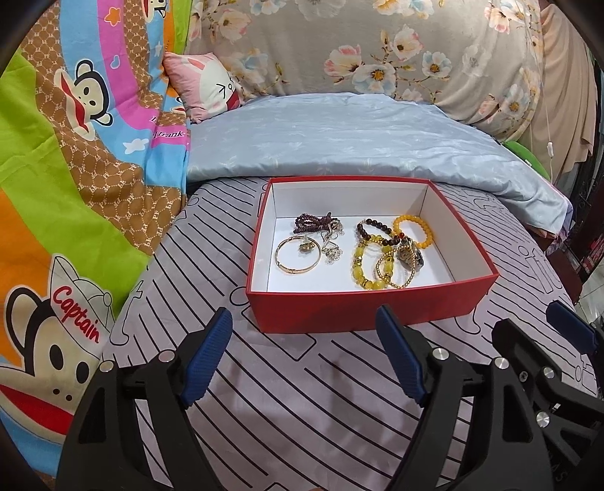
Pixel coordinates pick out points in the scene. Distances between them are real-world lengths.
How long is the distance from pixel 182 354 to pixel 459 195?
49.8 cm

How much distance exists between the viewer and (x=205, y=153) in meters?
0.468

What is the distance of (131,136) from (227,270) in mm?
427

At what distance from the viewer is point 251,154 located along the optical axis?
1.437ft

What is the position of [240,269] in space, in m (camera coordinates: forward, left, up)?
(0.264, 0.072, -0.029)

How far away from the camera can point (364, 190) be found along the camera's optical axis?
0.306 meters

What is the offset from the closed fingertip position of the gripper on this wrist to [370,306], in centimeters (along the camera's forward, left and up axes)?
(4.1, -5.4, -1.3)

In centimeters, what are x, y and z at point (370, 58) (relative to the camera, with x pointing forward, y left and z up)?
(80.0, -32.3, 88.5)

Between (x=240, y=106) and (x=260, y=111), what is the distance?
297mm

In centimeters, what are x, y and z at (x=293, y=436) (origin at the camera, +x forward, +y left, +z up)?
(13.6, 0.7, -14.9)

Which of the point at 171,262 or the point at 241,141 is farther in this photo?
the point at 241,141

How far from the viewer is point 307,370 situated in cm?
17.9

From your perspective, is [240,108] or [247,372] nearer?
[247,372]

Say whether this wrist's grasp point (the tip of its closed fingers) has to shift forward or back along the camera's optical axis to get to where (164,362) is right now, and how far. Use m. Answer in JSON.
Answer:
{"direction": "back", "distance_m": 0.065}

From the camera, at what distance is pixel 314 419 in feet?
0.483

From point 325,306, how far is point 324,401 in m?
0.082

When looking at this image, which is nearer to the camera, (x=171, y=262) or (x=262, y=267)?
(x=262, y=267)

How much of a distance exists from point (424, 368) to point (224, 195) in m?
0.396

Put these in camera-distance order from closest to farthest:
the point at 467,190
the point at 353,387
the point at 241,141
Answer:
the point at 353,387 → the point at 467,190 → the point at 241,141

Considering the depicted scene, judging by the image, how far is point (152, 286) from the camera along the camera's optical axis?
0.241 m

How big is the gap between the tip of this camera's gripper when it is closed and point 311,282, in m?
0.118

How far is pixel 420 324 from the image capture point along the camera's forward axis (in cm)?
20.3

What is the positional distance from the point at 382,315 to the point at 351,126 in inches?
24.88

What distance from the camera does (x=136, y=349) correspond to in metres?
0.179

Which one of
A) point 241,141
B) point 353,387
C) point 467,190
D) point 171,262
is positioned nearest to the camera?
point 353,387

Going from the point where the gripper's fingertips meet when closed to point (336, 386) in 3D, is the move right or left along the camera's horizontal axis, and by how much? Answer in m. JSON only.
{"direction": "right", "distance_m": 0.029}

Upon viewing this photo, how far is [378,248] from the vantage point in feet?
0.930
